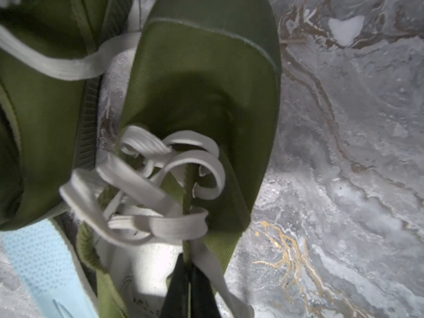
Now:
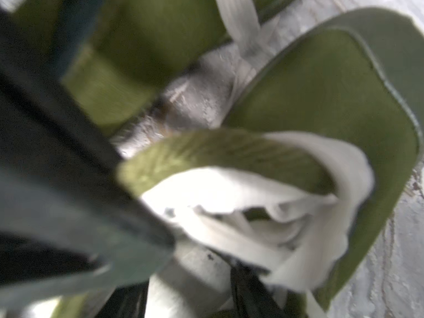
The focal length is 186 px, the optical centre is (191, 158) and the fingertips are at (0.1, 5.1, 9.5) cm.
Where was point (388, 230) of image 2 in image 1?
[321, 98]
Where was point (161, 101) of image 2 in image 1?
[102, 122]
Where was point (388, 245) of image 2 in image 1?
[327, 111]
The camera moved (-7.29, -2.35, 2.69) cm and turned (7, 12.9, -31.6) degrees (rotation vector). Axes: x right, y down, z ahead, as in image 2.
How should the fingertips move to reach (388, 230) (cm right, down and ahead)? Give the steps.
Same point in image 1: (321, 98)
Lens distortion: small
Corrected for the turn = (321, 98) rotated by (-7, -12.9, 31.6) degrees = (271, 183)
Parallax in x = 271 - 388 = -117 px
Pixels from centre = 271 - 191 = 80 px
Depth = (focal length * move right - pixels from centre * move ahead) / parallax = (186 * (-7.29) - 80 * 2.69) / (-117) = (-1355.94 - 215.2) / (-117) = -1571.14 / (-117) = 13.4 cm
Right of the camera ≈ 14.3 cm
Down from the camera ≈ 4.9 cm
From the fingertips = (right, down, depth) - fingertips = (14.3, 4.9, 13.4) - (0.1, 5.1, 9.5) = (14.2, -0.2, 3.9) cm
If I closed now, would that point be between the fingertips? no
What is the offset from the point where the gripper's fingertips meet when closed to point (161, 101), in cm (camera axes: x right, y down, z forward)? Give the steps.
Same point in image 1: (102, 122)
Lens distortion: small
Corrected for the turn = (102, 122) rotated by (-7, -12.9, 31.6) degrees = (81, 84)
Parallax in x = 81 - 161 = -80 px
Pixels from centre = 81 - 191 = -110 px
Depth = (focal length * move right - pixels from centre * move ahead) / parallax = (186 * (-7.29) - (-110) * 2.69) / (-80) = (-1355.94 - (-295.9)) / (-80) = -1060.04 / (-80) = 13.3 cm
Right of the camera ≈ -2.1 cm
Down from the camera ≈ -3.7 cm
From the fingertips = (right, down, depth) - fingertips = (-2.1, -3.7, 13.3) - (0.1, 5.1, 9.5) = (-2.2, -8.8, 3.8) cm
If I closed now, would that point be between the fingertips? no
